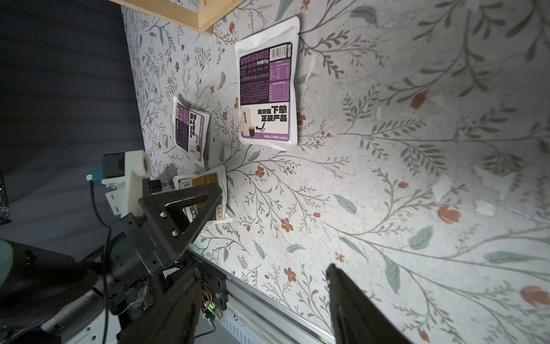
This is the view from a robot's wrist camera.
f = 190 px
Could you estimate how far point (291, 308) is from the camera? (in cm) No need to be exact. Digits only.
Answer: 26
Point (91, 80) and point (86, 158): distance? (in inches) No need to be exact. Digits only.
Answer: 8
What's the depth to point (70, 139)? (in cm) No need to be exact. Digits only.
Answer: 50
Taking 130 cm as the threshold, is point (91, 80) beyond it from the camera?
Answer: no
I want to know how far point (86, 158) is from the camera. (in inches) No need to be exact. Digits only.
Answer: 21
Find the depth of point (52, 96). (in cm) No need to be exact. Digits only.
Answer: 48
